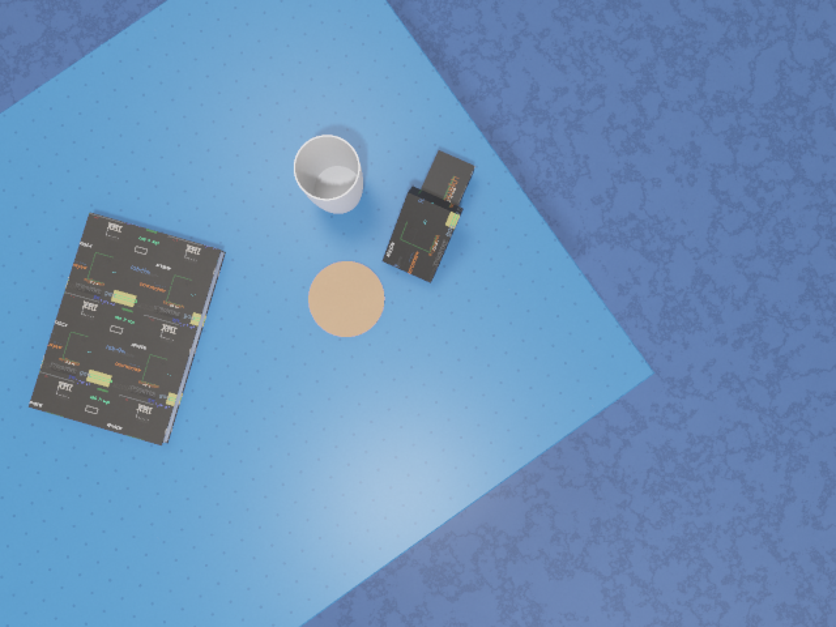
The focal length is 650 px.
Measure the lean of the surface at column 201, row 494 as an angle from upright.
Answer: 90°.
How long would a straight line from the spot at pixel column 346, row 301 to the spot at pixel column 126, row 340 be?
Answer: 25.5 centimeters.
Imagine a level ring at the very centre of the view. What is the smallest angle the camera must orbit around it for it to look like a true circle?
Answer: 3°.
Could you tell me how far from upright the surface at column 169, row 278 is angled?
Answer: 90°.
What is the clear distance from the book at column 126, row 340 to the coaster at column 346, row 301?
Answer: 10.8 centimeters.
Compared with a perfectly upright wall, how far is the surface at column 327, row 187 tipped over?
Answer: 90°.
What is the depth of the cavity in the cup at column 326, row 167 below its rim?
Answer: 9.2 centimeters.
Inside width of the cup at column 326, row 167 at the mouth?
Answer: 6.5 centimeters.
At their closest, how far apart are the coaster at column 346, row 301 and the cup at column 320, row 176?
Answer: 5.6 centimeters.
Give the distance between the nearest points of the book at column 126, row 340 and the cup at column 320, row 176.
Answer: 12.0 centimeters.
